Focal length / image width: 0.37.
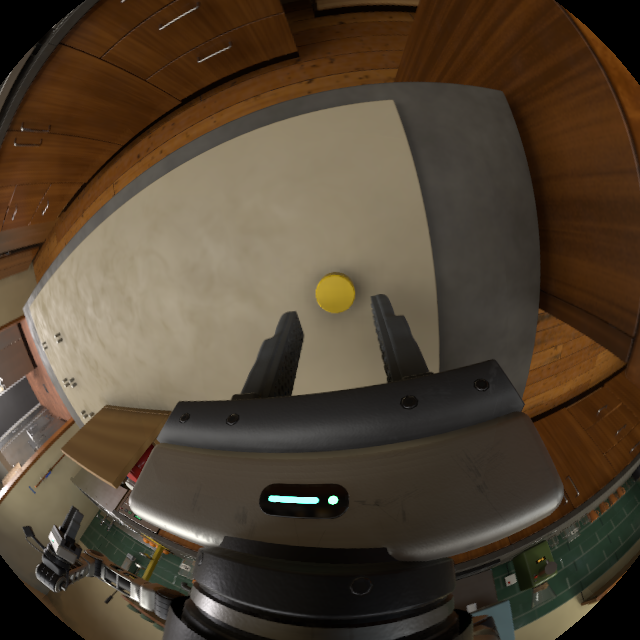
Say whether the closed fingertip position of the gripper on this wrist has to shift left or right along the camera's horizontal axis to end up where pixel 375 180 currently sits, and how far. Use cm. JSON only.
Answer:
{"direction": "right", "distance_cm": 3.1}

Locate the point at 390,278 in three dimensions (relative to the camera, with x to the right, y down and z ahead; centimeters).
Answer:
(5.5, -3.3, 18.1)

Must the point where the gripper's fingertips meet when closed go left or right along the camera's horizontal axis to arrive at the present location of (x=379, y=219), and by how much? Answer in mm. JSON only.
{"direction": "right", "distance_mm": 35}

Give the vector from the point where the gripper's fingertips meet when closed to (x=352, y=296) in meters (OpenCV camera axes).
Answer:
(0.014, -0.015, 0.022)

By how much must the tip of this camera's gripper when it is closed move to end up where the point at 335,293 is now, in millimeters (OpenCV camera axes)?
(1, -17, 22)

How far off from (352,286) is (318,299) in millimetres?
27

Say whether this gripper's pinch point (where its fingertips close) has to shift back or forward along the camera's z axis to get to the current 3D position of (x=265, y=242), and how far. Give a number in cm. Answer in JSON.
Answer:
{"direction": "forward", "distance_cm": 2.9}

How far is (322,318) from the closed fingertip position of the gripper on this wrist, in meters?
0.047

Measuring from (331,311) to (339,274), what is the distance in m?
0.028

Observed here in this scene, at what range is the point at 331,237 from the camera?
0.573ft

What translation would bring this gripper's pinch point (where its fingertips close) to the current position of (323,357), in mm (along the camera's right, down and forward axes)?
(-7, 36, 60)

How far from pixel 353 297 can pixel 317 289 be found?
0.027 metres

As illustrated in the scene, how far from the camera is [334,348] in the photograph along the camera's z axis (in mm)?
208

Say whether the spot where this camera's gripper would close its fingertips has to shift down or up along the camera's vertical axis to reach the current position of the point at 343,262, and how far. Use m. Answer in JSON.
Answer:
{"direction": "up", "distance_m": 0.042}

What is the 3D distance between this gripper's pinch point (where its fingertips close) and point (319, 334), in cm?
5.5

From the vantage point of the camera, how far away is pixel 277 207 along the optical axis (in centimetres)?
17.0

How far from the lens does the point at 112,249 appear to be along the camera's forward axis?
0.196 meters

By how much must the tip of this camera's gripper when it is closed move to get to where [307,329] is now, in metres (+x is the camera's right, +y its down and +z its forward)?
(-0.021, 0.010, 0.051)

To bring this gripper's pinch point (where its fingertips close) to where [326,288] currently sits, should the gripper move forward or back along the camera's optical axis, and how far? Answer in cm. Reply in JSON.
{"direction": "forward", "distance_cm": 2.2}

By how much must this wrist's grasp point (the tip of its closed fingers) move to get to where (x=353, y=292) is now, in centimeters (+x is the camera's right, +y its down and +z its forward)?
(1.4, -1.8, 2.1)
